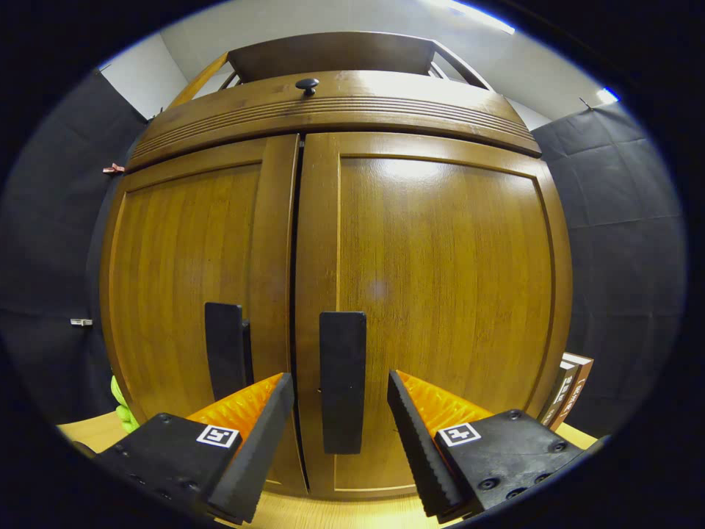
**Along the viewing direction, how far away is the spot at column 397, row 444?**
16 cm.

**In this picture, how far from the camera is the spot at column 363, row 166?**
18 cm.

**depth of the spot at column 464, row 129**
19 cm.

